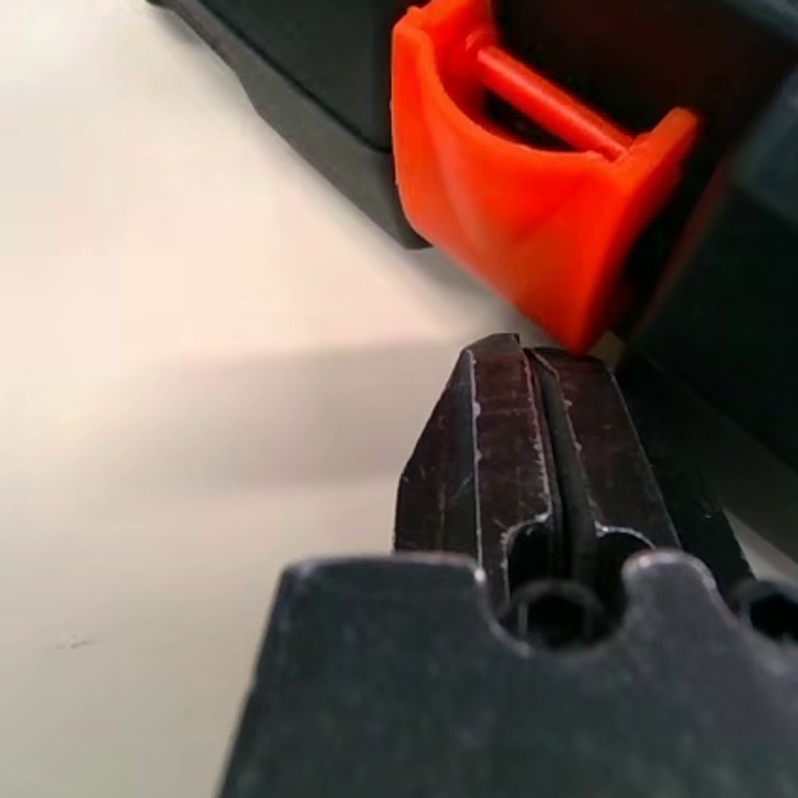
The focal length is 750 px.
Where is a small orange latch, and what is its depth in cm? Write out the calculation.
Location: (542, 223)
Opposite edges: (393, 78), (637, 235)
Size in the image = √((637 - 393)² + (235 - 78)²) = 290 px
Actual size ≈ 2.9 cm
Distance = focal length × actual size / size in the image = 750 × 2.9 / 290 = 7.5 cm
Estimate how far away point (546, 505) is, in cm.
6.3
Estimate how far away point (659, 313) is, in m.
0.070
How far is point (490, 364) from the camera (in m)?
0.085
